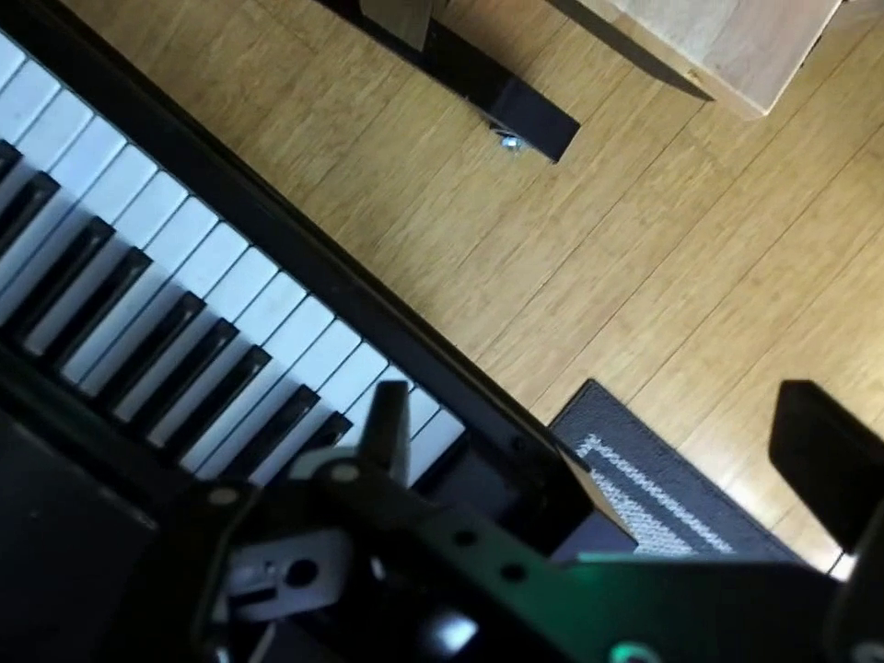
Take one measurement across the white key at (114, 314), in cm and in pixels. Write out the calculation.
True span ≈ 14.5 cm
Endpoints: (63, 376), (205, 206)
Span in the image = √((205 - 63)² + (376 - 206)²) = 222 px
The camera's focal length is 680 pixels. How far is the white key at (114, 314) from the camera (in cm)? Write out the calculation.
Distance = focal length · true span / span in the image = 680 · 14.5 / 222 = 44.4 cm
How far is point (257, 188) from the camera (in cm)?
47.3
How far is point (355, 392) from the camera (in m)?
0.453
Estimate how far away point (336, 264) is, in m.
0.462
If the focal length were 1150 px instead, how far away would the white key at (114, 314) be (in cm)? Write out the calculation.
Distance = focal length · true span / span in the image = 1150 · 14.5 / 222 = 75.1 cm
